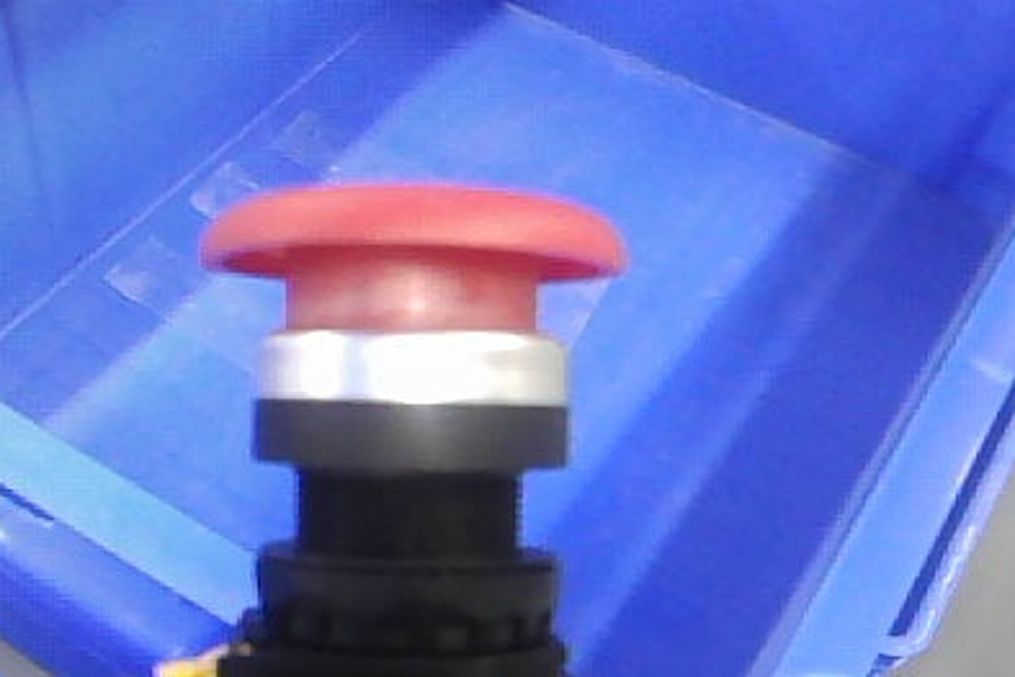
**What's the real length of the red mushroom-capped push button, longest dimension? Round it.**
I'd guess 0.04 m.

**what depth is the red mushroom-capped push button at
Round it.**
Its depth is about 0.11 m.

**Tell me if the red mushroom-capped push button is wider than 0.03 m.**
No.

